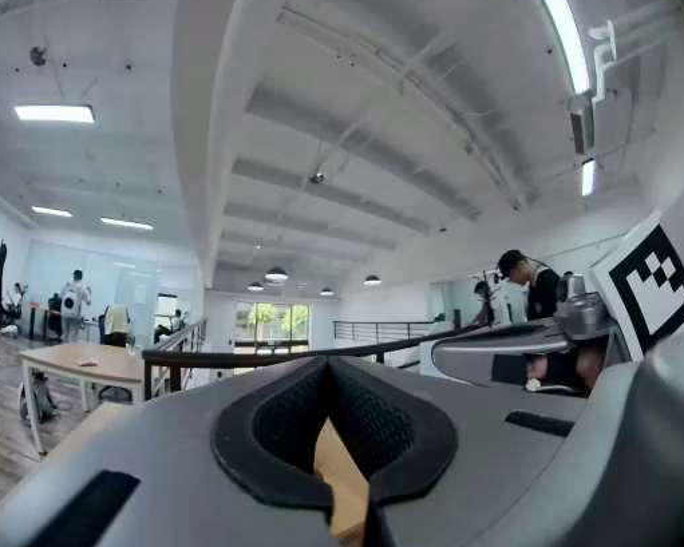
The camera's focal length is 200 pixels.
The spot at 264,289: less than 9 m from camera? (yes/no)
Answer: Yes
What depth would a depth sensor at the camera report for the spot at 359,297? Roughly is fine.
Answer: 6.9 m
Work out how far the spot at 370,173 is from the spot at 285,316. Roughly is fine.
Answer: 5.0 m
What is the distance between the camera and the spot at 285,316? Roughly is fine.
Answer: 6.5 m
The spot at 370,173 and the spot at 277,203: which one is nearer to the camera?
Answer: The spot at 370,173
